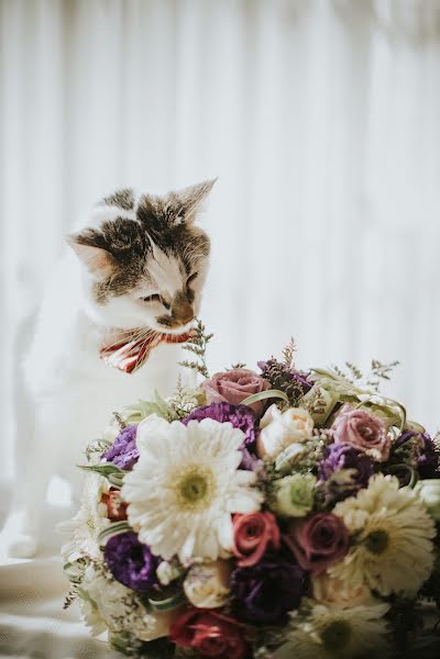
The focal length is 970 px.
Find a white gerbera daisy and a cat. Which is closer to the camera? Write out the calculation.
White gerbera daisy: pixel (188, 488), depth ≈ 61.3 cm
Cat: pixel (96, 315), depth ≈ 76.3 cm
Comparison: 61.3 < 76.3
Closer to the camera: white gerbera daisy
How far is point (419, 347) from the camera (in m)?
1.060
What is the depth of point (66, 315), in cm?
78.8
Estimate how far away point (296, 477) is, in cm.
60.8
